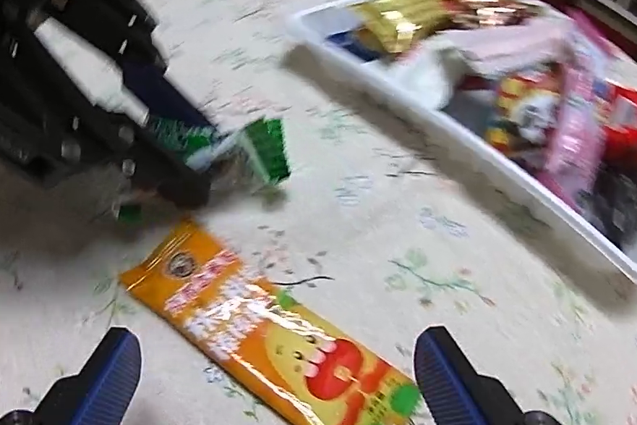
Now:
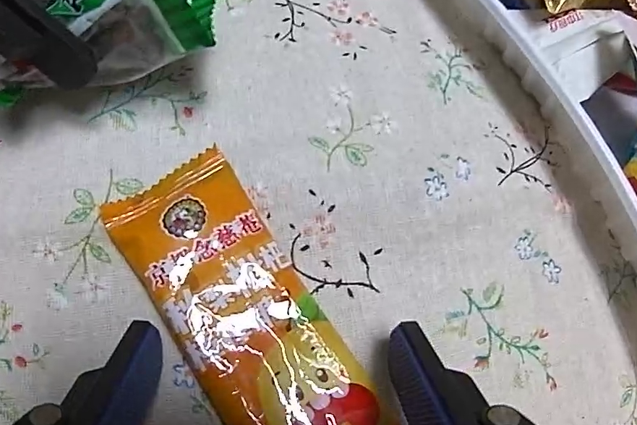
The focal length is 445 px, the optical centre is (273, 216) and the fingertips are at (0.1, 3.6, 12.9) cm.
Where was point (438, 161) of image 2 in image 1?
[345, 183]
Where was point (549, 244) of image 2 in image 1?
[448, 212]
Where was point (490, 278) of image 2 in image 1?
[410, 247]
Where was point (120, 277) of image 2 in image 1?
[146, 321]
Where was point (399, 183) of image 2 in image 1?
[321, 204]
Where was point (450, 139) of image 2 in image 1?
[348, 166]
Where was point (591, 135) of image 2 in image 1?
[453, 128]
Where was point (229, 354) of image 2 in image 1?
[242, 343]
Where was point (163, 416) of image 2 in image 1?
[206, 409]
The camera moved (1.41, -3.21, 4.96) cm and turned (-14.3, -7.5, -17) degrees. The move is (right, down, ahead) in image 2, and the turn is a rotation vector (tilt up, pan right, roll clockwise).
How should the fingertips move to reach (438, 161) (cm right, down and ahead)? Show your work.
Match in image 1: (345, 183)
Lens distortion: small
Corrected for the turn = (345, 183) rotated by (14.3, 7.5, 17) degrees = (435, 99)
Disparity in y = 99 − 161 = -62 px
Pixels from centre = 99 − 216 = -117 px
Depth = (focal length × move down − pixels from centre × move ahead) / disparity = (445 × (-3.21) − (-117) × 4.96) / (-62) = (-1428.45 − (-580.32)) / (-62) = -848.13 / (-62) = 13.7 cm
Right of the camera ≈ 5.4 cm
Down from the camera ≈ -1.8 cm
Offset = (right, down, depth) − fingertips = (5.4, -1.8, 13.7) − (0.1, 3.6, 12.9) = (5.3, -5.4, 0.8) cm
Would closing now pinch that exact spot? no
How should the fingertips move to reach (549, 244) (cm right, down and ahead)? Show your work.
Match in image 1: (448, 212)
Lens distortion: significant, but it mostly cancels in the depth
Corrected for the turn = (448, 212) rotated by (14.3, 7.5, 17) degrees = (533, 162)
Disparity in y = 162 − 244 = -82 px
Pixels from centre = 162 − 216 = -54 px
Depth = (focal length × move down − pixels from centre × move ahead) / disparity = (445 × (-3.21) − (-54) × 4.96) / (-82) = (-1428.45 − (-267.84)) / (-82) = -1160.61 / (-82) = 14.2 cm
Right of the camera ≈ 10.3 cm
Down from the camera ≈ 1.0 cm
Offset = (right, down, depth) − fingertips = (10.3, 1.0, 14.2) − (0.1, 3.6, 12.9) = (10.2, -2.6, 1.3) cm
Would closing now pinch that exact spot? no
